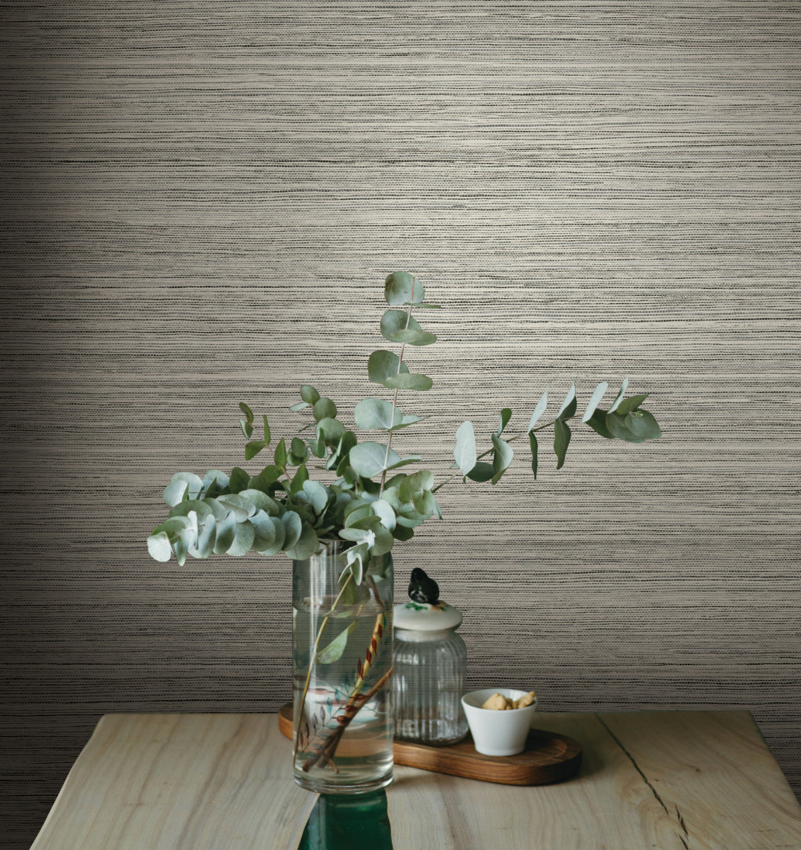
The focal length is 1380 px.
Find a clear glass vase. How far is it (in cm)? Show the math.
Location: (342, 674)
Edge pixels: (340, 543), (345, 793)
Size in pixels = sqrt((345 - 340)^2 + (793 - 543)^2) = 250 px
Real size ≈ 25.1 cm
Depth = focal length * real size / size in pixels = 1380 * 25.1 / 250 = 138.6 cm
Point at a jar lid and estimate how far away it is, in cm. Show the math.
Location: (427, 616)
Edge pixels: (394, 615), (461, 617)
Size in pixels = sqrt((461 - 394)^2 + (617 - 615)^2) = 67 px
Real size ≈ 7.1 cm
Depth = focal length * real size / size in pixels = 1380 * 7.1 / 67 = 146.2 cm
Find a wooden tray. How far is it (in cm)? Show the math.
Location: (480, 766)
Edge pixels: (281, 731), (576, 766)
Size in pixels = sqrt((576 - 281)^2 + (766 - 731)^2) = 297 px
Real size ≈ 30.6 cm
Depth = focal length * real size / size in pixels = 1380 * 30.6 / 297 = 142.2 cm
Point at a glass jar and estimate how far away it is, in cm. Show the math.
Location: (429, 674)
Edge pixels: (426, 604), (433, 745)
Size in pixels = sqrt((433 - 426)^2 + (745 - 604)^2) = 141 px
Real size ≈ 15.1 cm
Depth = focal length * real size / size in pixels = 1380 * 15.1 / 141 = 147.8 cm
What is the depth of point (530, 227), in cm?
176.8
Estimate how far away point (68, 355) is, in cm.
176.1
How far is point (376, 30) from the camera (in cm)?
175.6
